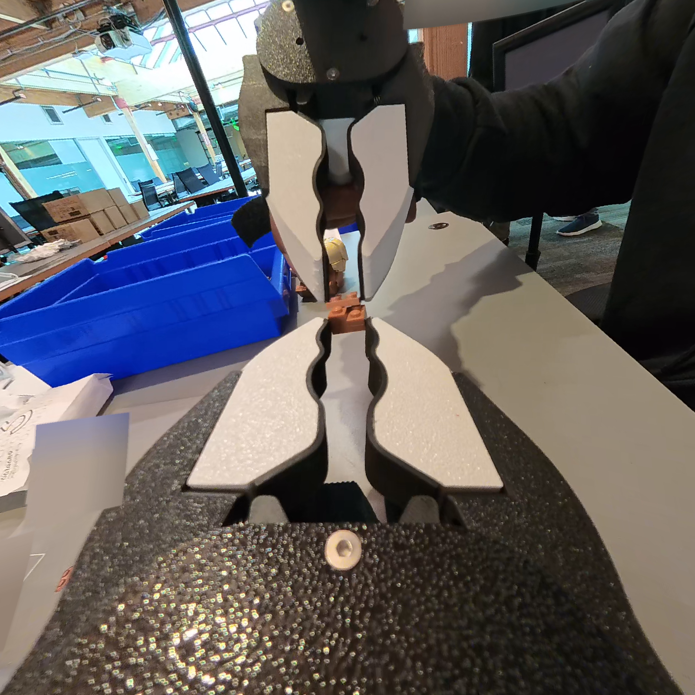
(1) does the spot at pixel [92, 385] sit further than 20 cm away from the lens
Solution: Yep.
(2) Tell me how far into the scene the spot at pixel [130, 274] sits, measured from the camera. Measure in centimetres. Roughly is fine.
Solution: I'd estimate 46 cm.
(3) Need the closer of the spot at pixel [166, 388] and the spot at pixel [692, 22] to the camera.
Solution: the spot at pixel [692, 22]
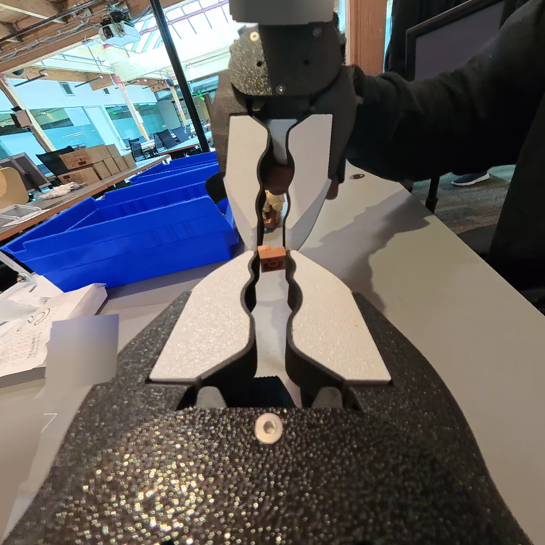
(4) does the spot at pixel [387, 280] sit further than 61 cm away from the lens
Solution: Nope.
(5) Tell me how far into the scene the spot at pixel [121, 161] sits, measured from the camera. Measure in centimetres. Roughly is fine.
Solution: I'd estimate 245 cm.
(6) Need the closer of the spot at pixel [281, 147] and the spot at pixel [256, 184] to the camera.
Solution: the spot at pixel [256, 184]
